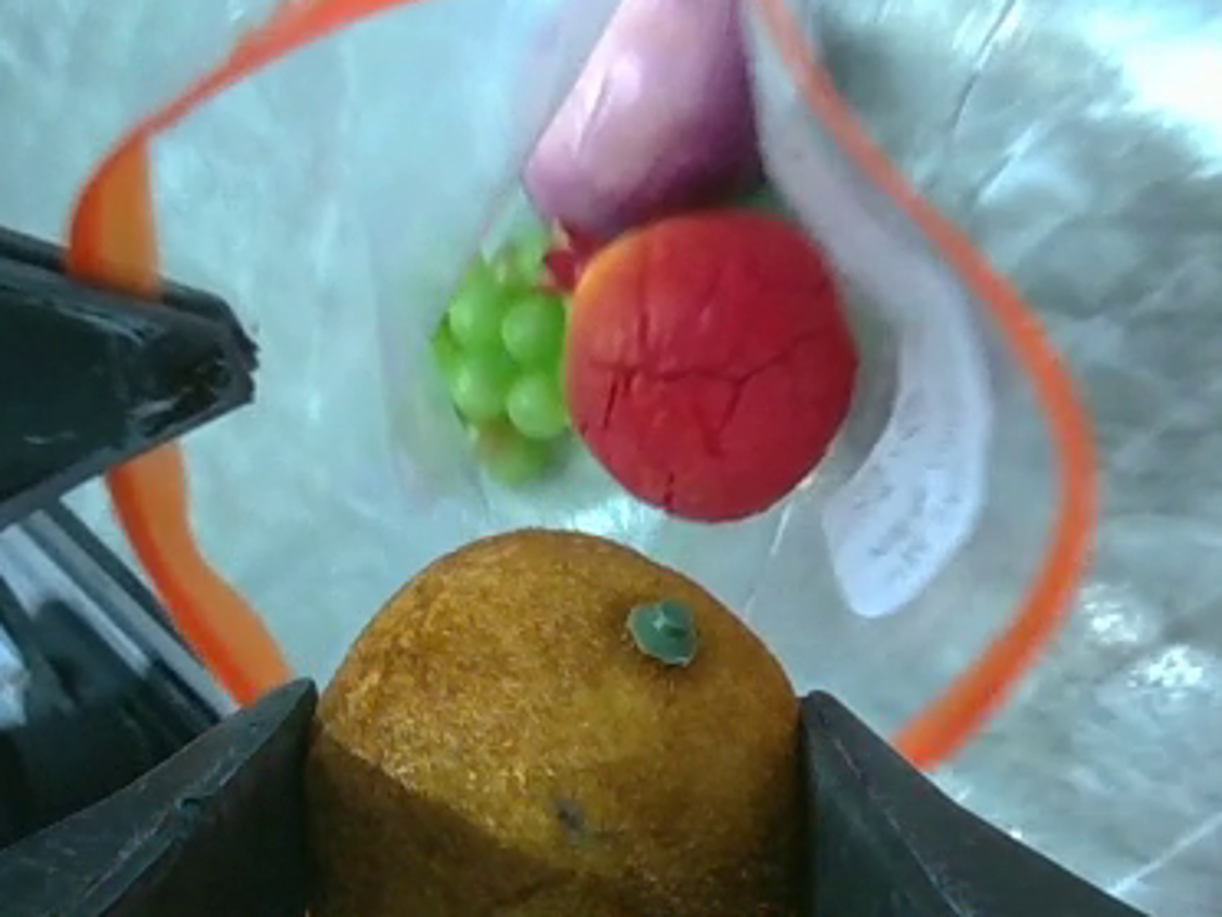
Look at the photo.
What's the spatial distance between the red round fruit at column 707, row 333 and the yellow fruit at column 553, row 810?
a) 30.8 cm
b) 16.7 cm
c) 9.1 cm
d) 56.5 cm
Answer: b
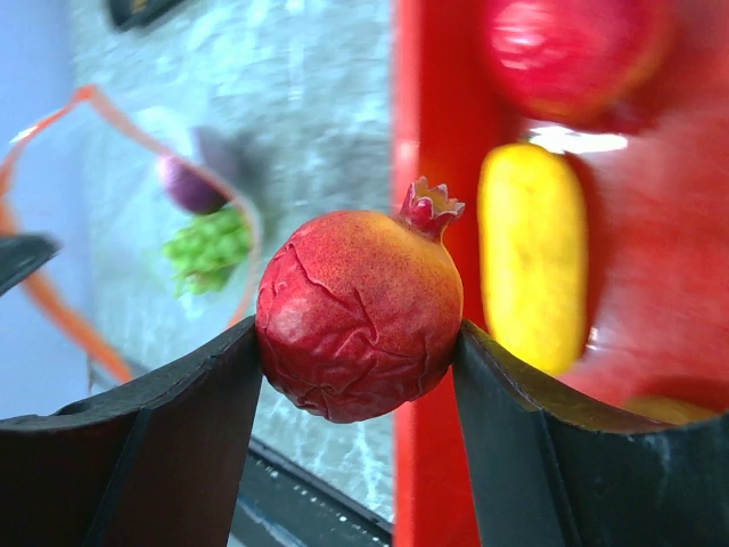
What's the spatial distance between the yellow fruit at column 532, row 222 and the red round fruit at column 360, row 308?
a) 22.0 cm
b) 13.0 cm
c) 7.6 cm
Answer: b
